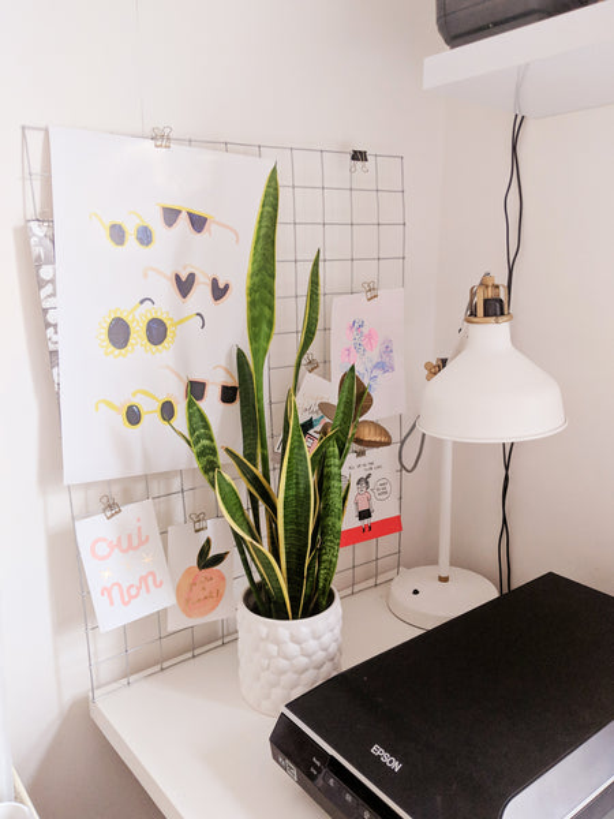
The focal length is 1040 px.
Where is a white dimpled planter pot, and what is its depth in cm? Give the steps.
Position in the image: (285, 654)
Endpoints: (239, 684), (340, 619)
Apparent size = √((340 − 239)² + (684 − 619)²) = 120 px
Real size ≈ 14.1 cm
Distance from the camera = focal length × real size / apparent size = 1040 × 14.1 / 120 = 122.2 cm
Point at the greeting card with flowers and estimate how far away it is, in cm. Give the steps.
Position in the image: (371, 347)
Endpoints: (359, 294), (386, 417)
Apparent size = √((386 − 359)² + (417 − 294)²) = 126 px
Real size ≈ 17.4 cm
Distance from the camera = focal length × real size / apparent size = 1040 × 17.4 / 126 = 143.6 cm
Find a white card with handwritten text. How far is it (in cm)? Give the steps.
Position in the image: (124, 565)
Endpoints: (122, 508), (131, 621)
Apparent size = √((131 − 122)² + (621 − 508)²) = 113 px
Real size ≈ 13.6 cm
Distance from the camera = focal length × real size / apparent size = 1040 × 13.6 / 113 = 125.2 cm
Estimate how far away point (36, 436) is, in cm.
119.0
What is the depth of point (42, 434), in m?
1.194
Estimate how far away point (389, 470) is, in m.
1.500
